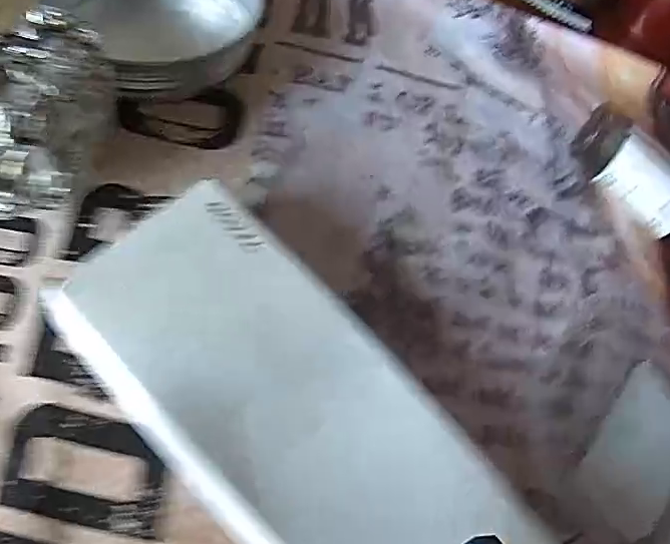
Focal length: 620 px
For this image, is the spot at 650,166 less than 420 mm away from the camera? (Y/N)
Y
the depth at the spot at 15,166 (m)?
Approximately 0.128 m.
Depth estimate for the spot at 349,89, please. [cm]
Close to 18.4 cm.
